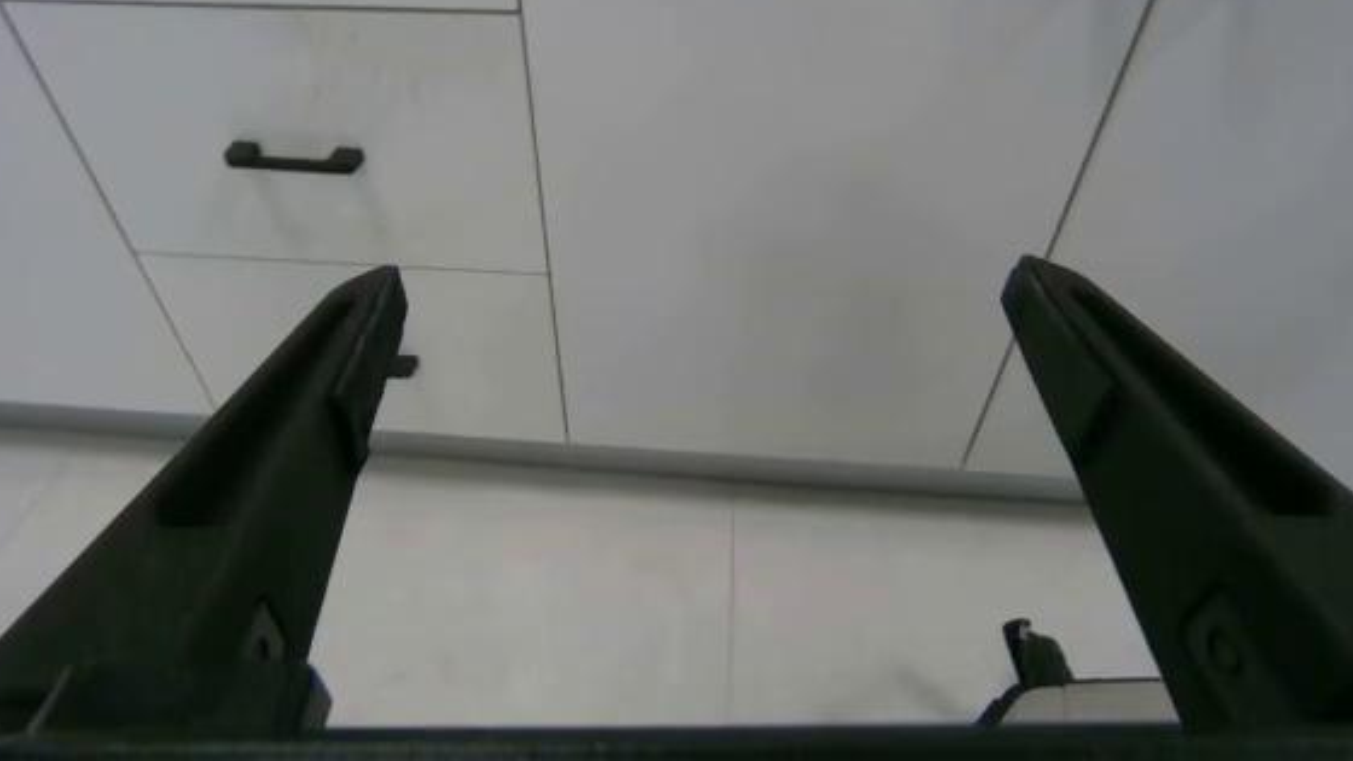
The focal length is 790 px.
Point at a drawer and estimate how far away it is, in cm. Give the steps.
Position in the image: (177, 80)
Opposite edges: (72, 132), (529, 144)
Size in the image = √((529 - 72)² + (144 - 132)²) = 457 px
Physical size ≈ 36.6 cm
Distance = focal length × physical size / size in the image = 790 × 36.6 / 457 = 63.3 cm
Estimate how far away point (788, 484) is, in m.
0.883
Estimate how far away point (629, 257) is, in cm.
64.2
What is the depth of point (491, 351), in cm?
72.7
